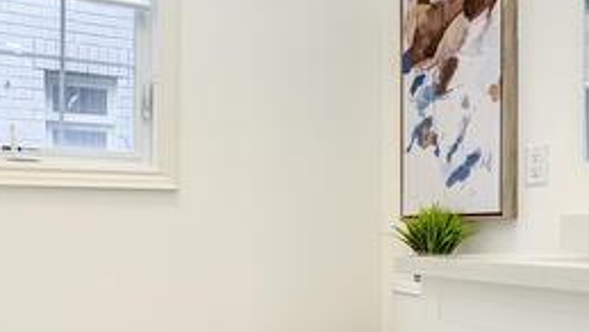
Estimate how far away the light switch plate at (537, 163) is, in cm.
153.6
